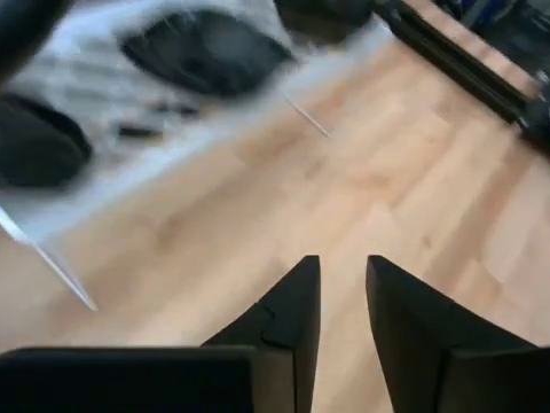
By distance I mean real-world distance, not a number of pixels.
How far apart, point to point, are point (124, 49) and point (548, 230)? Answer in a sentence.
The real-world distance between point (124, 49) and point (548, 230) is approximately 55.3 centimeters.
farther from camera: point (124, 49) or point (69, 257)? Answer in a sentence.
Between point (69, 257) and point (124, 49), the one that lies farther from the camera is point (69, 257).
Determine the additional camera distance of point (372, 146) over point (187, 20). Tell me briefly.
The extra depth of point (372, 146) over point (187, 20) is 22.6 centimeters.
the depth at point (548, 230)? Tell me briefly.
Point (548, 230) has a depth from the camera of 48.5 centimeters.
